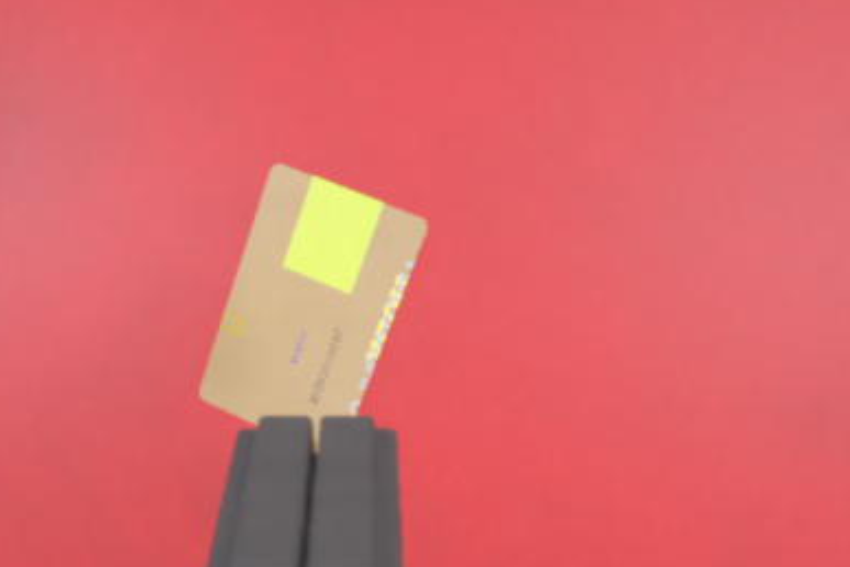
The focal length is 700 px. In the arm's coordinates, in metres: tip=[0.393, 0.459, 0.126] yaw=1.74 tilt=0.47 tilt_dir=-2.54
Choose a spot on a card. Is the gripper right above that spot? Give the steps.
Card: pixel (310, 299)
Spot straight below the gripper: (418, 341)
Error right in the image ≈ -0.035 m
Error up in the image ≈ 0.013 m
Image right, in the arm's axes = (cos(yaw), sin(yaw)) = (cos(1.74), sin(1.74)) = (-0.168, 0.986)
Image up, in the arm's axes = (-sin(yaw), cos(yaw)) = (-0.986, -0.168)
Move = error right × image right + error up × image up = -0.035 × (-0.168, 0.986) + 0.013 × (-0.986, -0.168) = (-0.007, -0.037) m
Target = tip + move = (0.393, 0.459) + (-0.007, -0.037) = (0.386, 0.422) m
Distance to move = √((-0.007)² + (-0.037)²) = 0.038 m
Lined up (within 0.02 m)? 0.038 ≥ 0.02, so no
